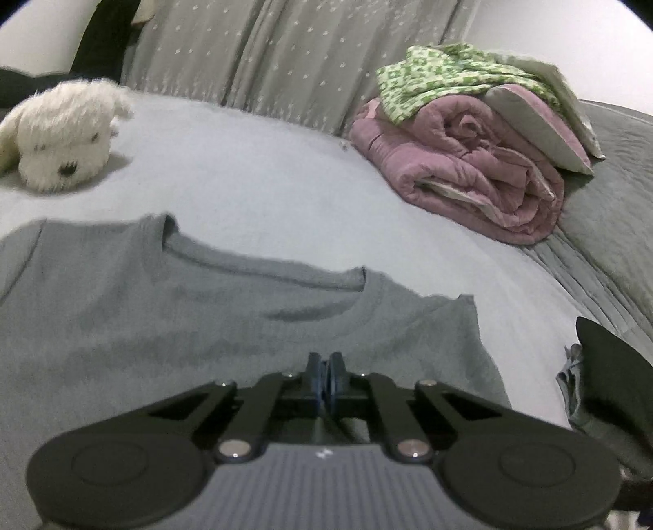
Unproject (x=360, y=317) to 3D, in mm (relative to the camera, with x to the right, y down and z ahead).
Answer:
(25, 20, 211)

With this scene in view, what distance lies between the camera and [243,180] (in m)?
0.37

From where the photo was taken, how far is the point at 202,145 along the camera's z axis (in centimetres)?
44.6

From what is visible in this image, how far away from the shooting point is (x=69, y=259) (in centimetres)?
14.4

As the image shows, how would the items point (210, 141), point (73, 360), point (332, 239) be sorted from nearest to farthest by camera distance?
point (73, 360), point (332, 239), point (210, 141)

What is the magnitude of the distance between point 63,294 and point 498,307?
1.390 feet

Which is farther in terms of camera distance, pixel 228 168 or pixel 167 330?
pixel 228 168

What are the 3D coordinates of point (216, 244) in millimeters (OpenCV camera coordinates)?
(-87, -35, 233)

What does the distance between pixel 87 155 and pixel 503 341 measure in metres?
0.48

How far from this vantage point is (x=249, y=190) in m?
0.35

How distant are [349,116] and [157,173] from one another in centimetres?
182.7

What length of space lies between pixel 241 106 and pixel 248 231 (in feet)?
6.03

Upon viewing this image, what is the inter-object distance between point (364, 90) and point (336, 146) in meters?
1.19

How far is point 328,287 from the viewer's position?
0.24 m

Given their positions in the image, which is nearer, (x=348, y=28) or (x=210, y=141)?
(x=210, y=141)

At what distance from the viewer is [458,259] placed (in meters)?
0.42

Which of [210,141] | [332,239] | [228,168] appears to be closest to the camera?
[332,239]

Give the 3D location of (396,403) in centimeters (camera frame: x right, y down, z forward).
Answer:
(2.1, 3.3, 8.2)

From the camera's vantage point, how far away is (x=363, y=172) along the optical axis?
677 mm

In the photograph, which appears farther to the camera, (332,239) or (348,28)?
(348,28)

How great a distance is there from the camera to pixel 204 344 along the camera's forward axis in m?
0.15

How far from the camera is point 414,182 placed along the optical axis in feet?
1.94

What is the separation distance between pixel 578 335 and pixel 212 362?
395 mm
